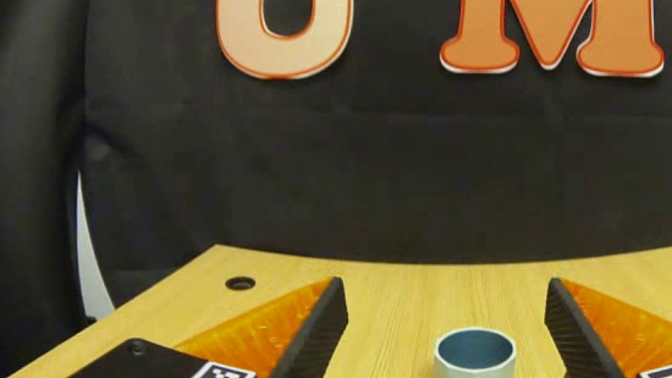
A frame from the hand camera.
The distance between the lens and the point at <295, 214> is 76.5 centimetres.
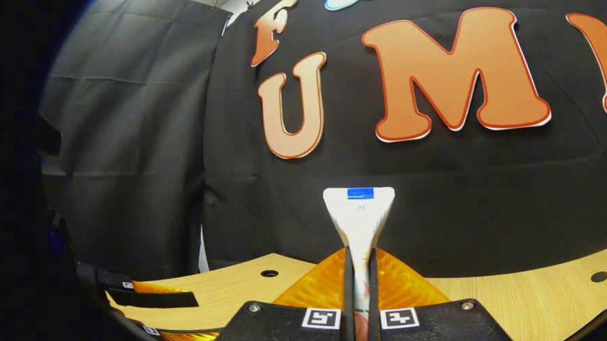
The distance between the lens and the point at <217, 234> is 91.4 centimetres.
